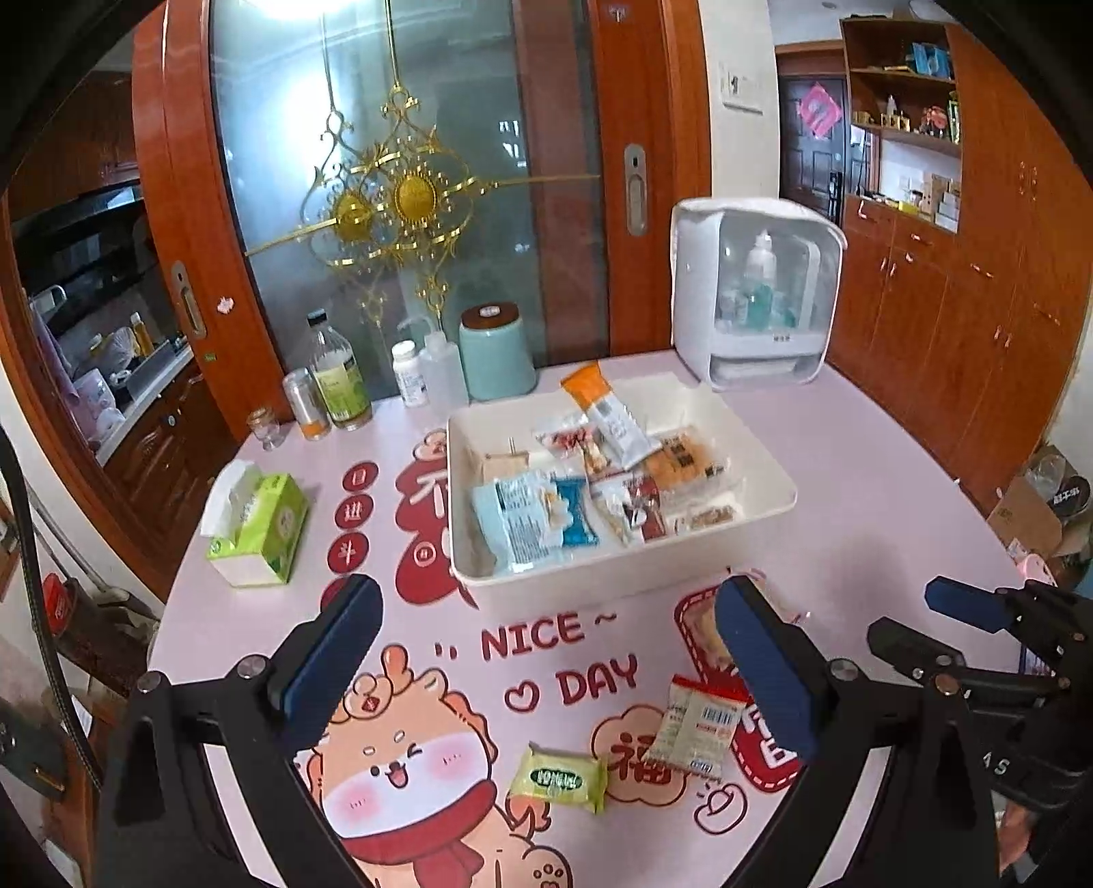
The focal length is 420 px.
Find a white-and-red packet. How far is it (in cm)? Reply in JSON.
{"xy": [697, 725], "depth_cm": 26.3}
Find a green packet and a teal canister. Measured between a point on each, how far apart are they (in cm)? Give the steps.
Green packet: at (559, 779), depth ≈ 24.2 cm
Teal canister: at (496, 352), depth ≈ 59.1 cm
Offset in the image plane ≈ 39.8 cm
Depth offset = 59.1 - 24.2 = 34.9 cm
Straight-line distance = √(offset in the image plane² + depth offset²) = √(39.8² + 34.9²) = 52.9 cm
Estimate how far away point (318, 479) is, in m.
0.549
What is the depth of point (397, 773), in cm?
25.9
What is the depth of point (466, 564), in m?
0.343
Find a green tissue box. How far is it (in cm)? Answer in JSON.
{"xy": [257, 523], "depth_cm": 39.5}
